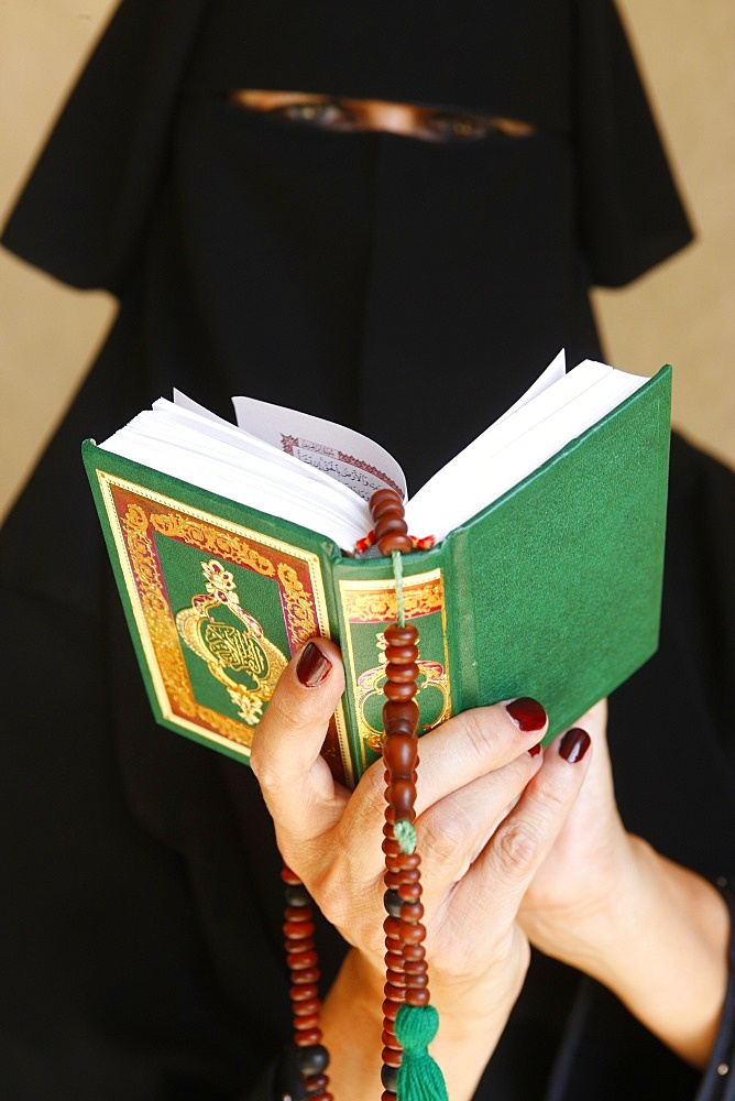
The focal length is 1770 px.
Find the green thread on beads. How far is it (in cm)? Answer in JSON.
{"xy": [398, 586], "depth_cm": 52.0}
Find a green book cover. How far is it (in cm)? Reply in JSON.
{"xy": [461, 592], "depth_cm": 54.3}
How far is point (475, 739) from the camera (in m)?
0.567
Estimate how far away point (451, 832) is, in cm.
57.4
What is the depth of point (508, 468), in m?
0.555
